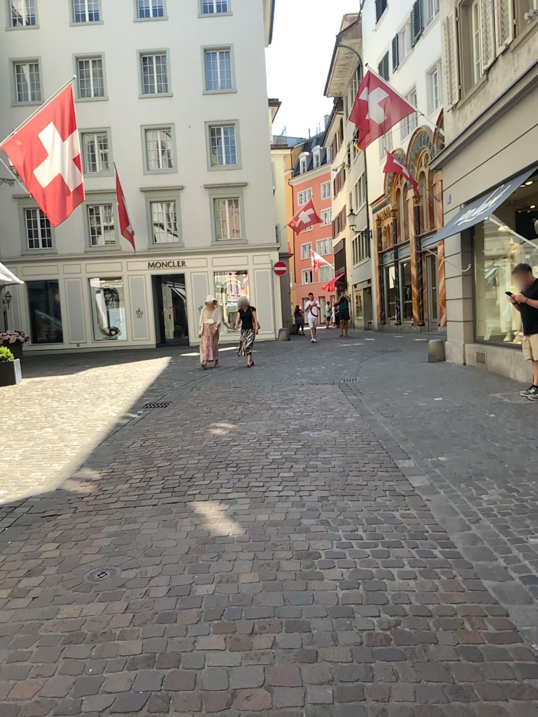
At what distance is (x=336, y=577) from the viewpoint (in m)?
2.83

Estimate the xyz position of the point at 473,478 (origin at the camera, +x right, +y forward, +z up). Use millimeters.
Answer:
(1456, 4281, -877)

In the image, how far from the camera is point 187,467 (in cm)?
486

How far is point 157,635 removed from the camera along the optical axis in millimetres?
2391

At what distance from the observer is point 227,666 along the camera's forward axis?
85.0 inches

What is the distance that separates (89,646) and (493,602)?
1.69m

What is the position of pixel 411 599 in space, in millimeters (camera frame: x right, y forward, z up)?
(620, 2615, -1063)

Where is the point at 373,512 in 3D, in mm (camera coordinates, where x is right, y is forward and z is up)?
(636, 3707, -968)

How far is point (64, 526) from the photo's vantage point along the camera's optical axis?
12.2 feet

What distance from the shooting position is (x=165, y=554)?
3.18 m

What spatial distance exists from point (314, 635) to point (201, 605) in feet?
1.77

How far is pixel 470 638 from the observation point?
7.61 feet

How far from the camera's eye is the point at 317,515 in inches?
145

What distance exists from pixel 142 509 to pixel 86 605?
124 cm

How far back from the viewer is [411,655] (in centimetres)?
221
